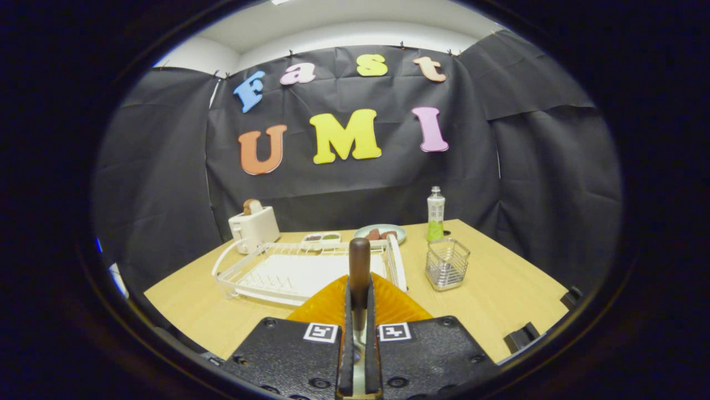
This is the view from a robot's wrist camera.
* **lens-to-white dish rack at x=260, y=272 distance (cm):** 41.2
* **depth margin the small divided tray at x=321, y=239 over the green-labelled bottle at x=435, y=214 (cm):** 11.5
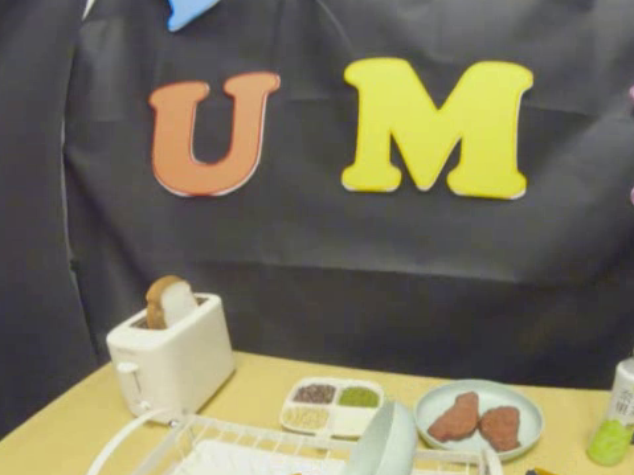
* **lens-to-green-and-white bottle at x=625, y=405 distance (cm):** 38.0
* **depth margin the surface at x=430, y=179 over the surface at x=306, y=398 (cm):** 13.3
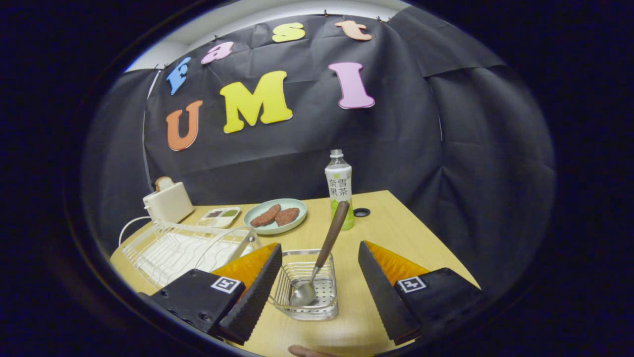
* **lens-to-pale green plate at x=298, y=204 distance (cm):** 52.2
